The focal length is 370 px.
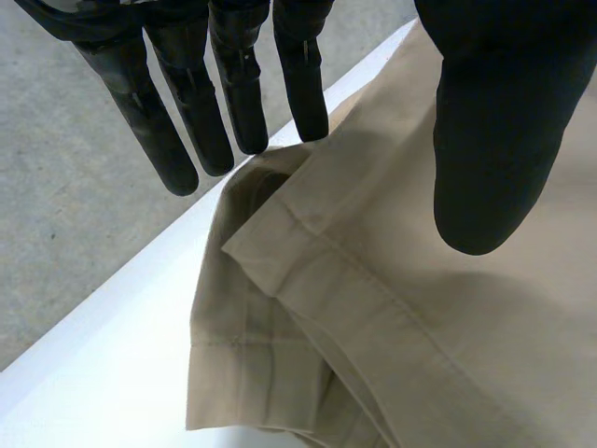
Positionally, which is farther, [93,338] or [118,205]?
[118,205]

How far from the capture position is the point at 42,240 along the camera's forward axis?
523 millimetres

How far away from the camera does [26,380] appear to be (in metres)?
0.423

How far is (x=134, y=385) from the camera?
283 millimetres

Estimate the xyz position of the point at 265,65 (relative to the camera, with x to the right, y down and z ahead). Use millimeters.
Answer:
(-64, -305, 690)

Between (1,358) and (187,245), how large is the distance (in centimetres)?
31.4

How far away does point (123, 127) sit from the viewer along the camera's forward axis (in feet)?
1.856

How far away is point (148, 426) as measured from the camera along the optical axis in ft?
0.773

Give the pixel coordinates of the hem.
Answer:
(281,271)

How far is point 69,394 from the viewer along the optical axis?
1.088 ft

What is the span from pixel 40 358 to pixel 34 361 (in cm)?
1.4

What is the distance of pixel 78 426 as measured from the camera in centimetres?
28.0

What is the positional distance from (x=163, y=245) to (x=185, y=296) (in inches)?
8.19

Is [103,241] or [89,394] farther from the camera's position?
[103,241]

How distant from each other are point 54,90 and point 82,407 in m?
0.438

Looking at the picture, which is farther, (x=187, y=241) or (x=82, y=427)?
(x=187, y=241)

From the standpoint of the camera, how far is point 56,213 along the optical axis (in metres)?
0.529

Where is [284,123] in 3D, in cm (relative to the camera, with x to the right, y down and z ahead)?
(-3.0, -20.4, 72.3)
